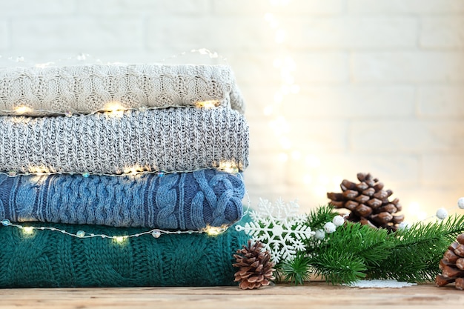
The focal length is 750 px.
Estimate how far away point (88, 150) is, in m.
0.761
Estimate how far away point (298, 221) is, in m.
0.770
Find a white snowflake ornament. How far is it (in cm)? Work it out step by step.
Pixel: (278, 228)
Endpoints: (250, 213), (305, 247)
Span in pixels = √((305 − 250)² + (247 − 213)²) = 65 px
True span ≈ 6.6 cm
Depth = focal length × true span / span in pixels = 750 × 6.6 / 65 = 76.2 cm
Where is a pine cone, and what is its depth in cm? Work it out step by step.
Pixel: (368, 203)
Endpoints: (328, 192), (402, 220)
Span in pixels = √((402 − 328)² + (220 − 192)²) = 79 px
True span ≈ 9.6 cm
Depth = focal length × true span / span in pixels = 750 × 9.6 / 79 = 91.1 cm
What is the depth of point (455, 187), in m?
1.057
